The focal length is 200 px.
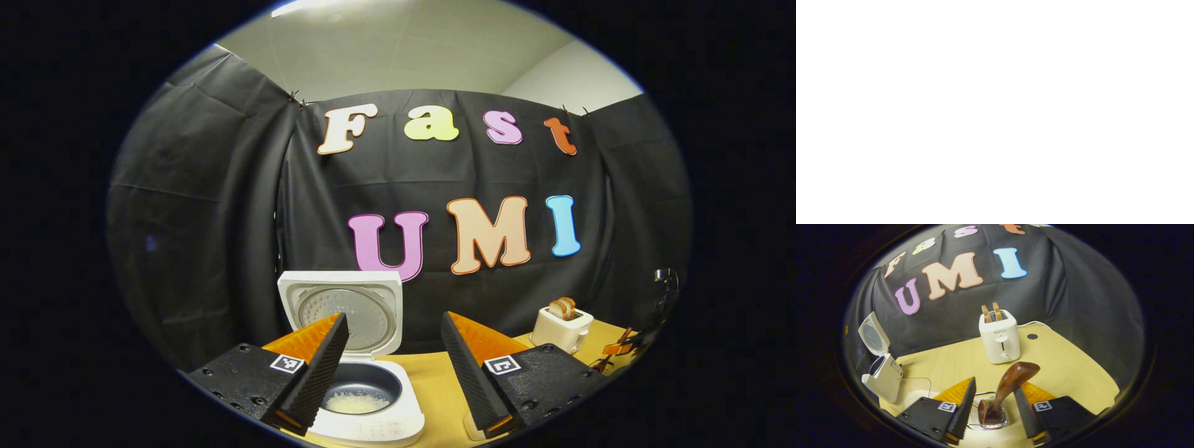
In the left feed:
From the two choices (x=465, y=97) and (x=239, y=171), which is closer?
(x=239, y=171)

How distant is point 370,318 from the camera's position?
344 millimetres

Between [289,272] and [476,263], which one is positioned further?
[476,263]

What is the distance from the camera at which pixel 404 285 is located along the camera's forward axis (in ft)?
2.271

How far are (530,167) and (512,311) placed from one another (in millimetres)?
666

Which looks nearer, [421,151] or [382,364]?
[382,364]

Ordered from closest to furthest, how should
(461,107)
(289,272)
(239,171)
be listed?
1. (289,272)
2. (239,171)
3. (461,107)

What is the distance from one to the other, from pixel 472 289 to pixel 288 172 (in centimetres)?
90.8

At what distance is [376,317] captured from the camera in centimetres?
34.3

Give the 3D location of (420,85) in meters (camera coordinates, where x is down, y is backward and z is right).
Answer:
(-0.936, -0.883, 0.139)

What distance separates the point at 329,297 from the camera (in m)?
0.331

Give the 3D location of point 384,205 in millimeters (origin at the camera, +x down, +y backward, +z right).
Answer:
(-94, -749, -45)

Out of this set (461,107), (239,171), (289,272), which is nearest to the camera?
(289,272)

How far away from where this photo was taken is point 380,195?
29.70 inches

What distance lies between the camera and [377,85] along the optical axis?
87.8 cm

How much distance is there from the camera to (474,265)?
0.654 meters

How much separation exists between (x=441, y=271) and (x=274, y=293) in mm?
638

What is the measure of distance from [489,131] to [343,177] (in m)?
0.666

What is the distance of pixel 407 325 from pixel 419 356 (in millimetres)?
160

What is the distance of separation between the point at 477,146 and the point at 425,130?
0.773ft

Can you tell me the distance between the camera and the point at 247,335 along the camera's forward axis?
0.447 metres

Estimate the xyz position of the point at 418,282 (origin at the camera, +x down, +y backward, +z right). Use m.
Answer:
(0.228, -0.685, 0.078)

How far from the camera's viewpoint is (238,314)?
44.4 centimetres
